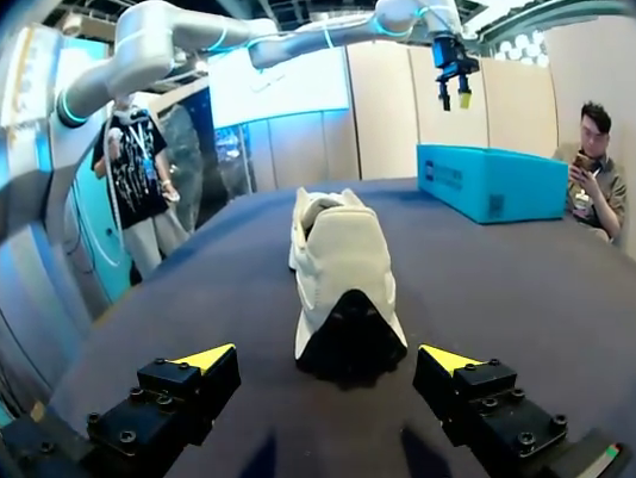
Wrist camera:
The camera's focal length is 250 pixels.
The estimated depth of the point at <306, 279> from the camera is 0.170 m.
The estimated depth of the point at <180, 242> from the camera is 1.403 m.
The estimated depth of the point at <479, 196> from the camera is 0.407 m.
The estimated depth of the point at <512, 256> from the camera is 0.290 m.
The estimated depth of the point at <168, 200> from the camera is 1.323 m.
The estimated depth of the point at <151, 287> from the camera is 0.346 m.
The point at <531, 252> sits 0.293 m from the camera.
